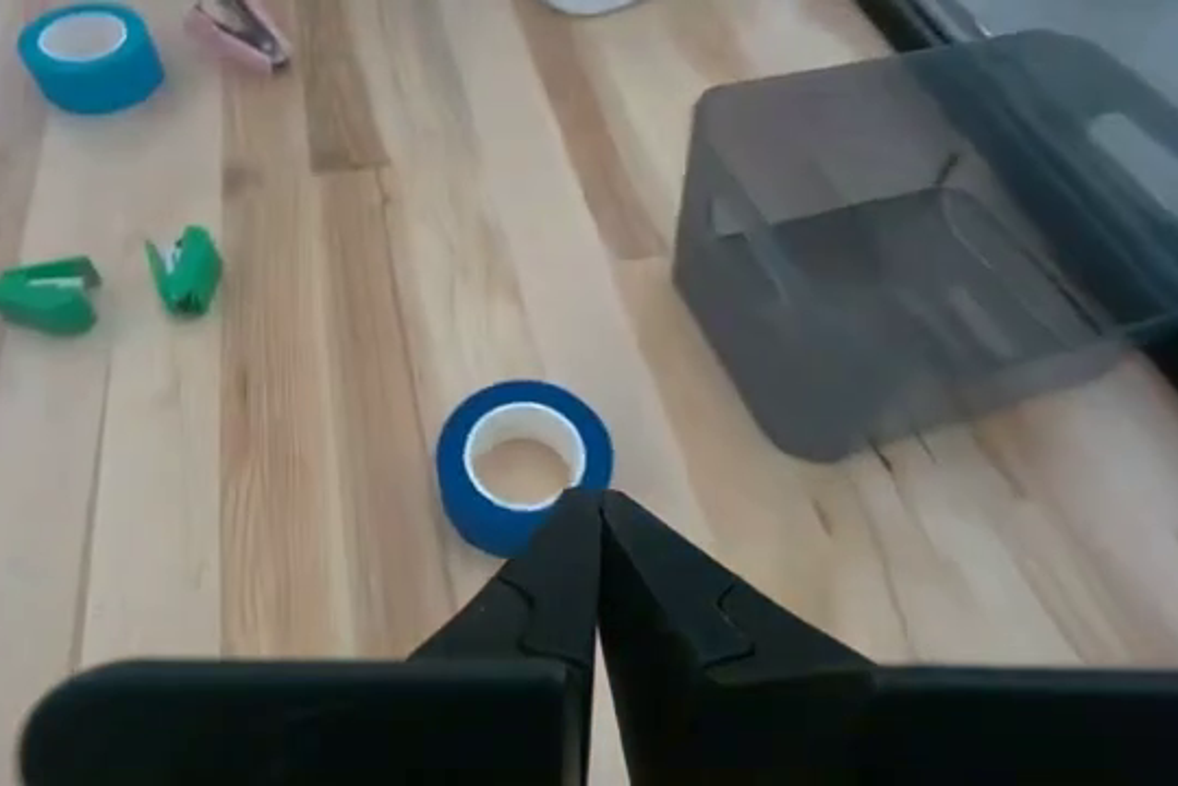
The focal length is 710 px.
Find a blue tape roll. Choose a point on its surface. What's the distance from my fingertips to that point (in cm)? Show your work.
Where the fingertips would meet: at (599, 518), depth: about 10.9 cm
Blue tape roll: at (88, 53), depth: about 36.1 cm
Forward = object depth - fingertip depth = 36.1 - 10.9 = 25.2 cm
Right of the fingertips: about -23.8 cm
Down from the fingertips: about -19.5 cm
Straight-line distance = sqrt(forward^2 + right^2 + down^2) = sqrt(25.2^2 + (-23.8)^2 + (-19.5)^2) = 39.8 cm
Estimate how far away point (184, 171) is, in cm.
35.2
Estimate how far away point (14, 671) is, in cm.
22.7
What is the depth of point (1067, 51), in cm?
30.6
